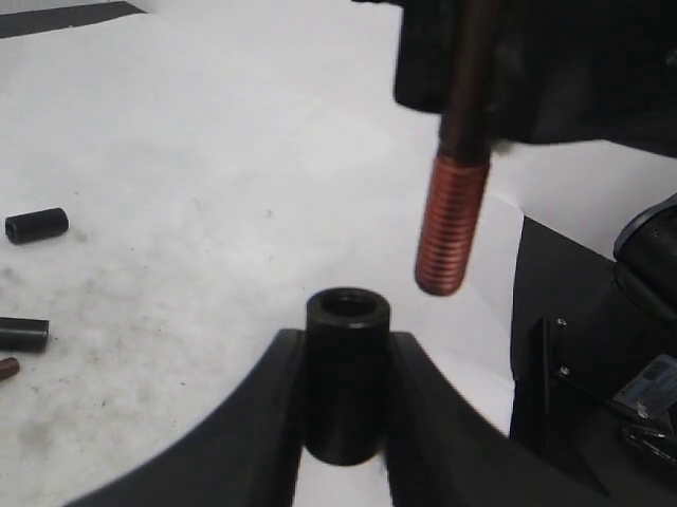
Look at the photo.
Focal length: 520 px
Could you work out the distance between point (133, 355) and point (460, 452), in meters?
0.285
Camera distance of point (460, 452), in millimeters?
72
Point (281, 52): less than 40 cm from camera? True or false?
False
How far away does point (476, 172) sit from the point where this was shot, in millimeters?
88
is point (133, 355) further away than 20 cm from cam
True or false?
True
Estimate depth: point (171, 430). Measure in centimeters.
28.8
